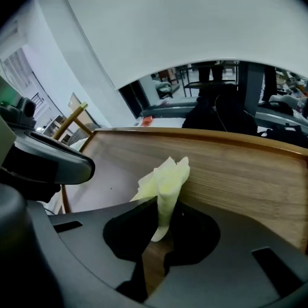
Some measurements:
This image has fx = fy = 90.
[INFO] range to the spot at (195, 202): 3.6 in.
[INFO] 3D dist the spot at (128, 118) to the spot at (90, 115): 16.8 in.
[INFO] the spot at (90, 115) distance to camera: 33.0 in.
